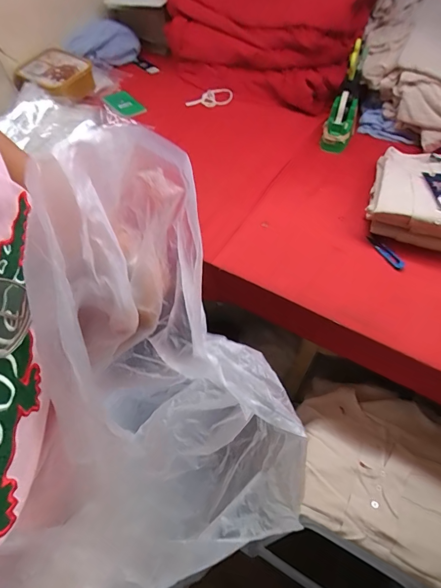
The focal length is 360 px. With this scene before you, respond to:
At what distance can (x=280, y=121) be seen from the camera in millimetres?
1165

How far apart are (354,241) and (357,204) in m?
0.107

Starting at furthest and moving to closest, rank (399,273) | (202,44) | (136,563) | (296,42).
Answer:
(202,44)
(296,42)
(399,273)
(136,563)

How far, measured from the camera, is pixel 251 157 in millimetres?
1194

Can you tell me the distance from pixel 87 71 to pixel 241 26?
526mm

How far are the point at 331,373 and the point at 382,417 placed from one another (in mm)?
139

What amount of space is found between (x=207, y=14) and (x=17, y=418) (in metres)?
1.325

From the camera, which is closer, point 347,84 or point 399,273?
point 399,273

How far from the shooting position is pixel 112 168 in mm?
238

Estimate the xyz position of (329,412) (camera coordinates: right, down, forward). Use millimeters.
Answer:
(220, 241, 735)

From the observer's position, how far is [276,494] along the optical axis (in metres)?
0.277

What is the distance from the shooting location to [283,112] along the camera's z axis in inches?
46.00

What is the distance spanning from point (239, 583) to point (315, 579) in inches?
12.13

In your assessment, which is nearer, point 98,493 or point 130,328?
point 130,328

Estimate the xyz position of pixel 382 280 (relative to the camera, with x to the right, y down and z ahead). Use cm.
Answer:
(33.0, -2.8, 73.7)

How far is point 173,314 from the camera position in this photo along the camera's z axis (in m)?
0.278

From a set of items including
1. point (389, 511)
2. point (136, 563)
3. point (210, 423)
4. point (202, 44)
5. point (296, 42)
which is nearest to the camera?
point (136, 563)

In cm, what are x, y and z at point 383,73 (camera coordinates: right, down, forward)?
(45.0, -60.8, 100.0)

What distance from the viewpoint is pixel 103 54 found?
121.8 cm

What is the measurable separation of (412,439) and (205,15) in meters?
1.305

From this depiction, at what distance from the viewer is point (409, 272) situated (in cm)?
71.7

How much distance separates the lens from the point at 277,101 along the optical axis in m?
1.149

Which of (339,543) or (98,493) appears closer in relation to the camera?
(98,493)
